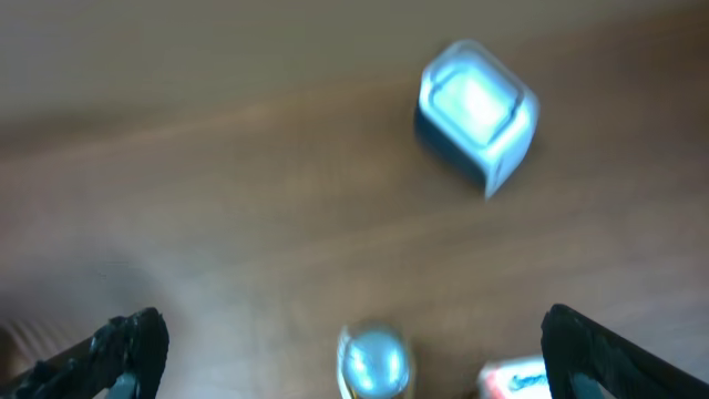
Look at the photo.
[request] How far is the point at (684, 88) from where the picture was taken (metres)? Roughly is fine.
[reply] 0.45
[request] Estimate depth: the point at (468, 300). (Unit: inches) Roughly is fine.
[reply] 13
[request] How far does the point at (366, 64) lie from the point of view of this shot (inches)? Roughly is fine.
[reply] 20
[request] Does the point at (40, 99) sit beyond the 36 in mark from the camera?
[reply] no
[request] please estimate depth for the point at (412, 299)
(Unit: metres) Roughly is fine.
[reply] 0.34
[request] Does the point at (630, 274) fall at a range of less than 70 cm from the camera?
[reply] yes
